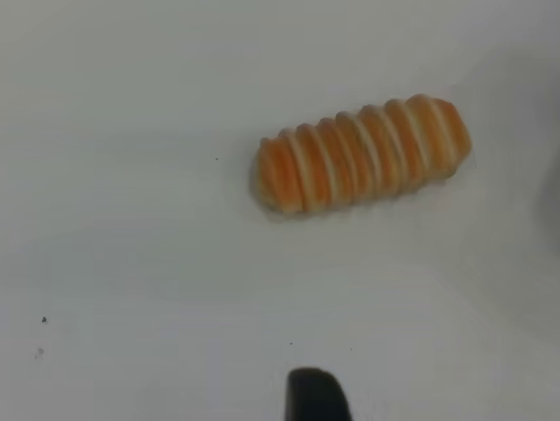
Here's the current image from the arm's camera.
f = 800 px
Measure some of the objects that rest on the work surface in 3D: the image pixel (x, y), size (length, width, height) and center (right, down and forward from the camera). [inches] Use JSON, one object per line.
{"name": "brown striped bread", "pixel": [397, 147], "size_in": [5.6, 2.3, 1.6], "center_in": [2.1, -1.2, 21.7]}

